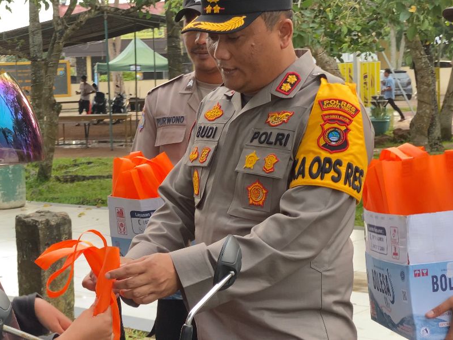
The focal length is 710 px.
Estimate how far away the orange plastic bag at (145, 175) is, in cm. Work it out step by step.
Edge pixels: (112, 166), (173, 166)
True span ≈ 32.3 cm
Span in pixels = 173 - 112 = 61 px
Depth = focal length · true span / span in pixels = 710 · 32.3 / 61 = 376.0 cm
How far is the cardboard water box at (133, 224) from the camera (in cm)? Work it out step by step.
Edge pixels: (124, 198), (124, 256)
True span ≈ 31.2 cm
Span in pixels = 256 - 198 = 58 px
Depth = focal length · true span / span in pixels = 710 · 31.2 / 58 = 381.9 cm
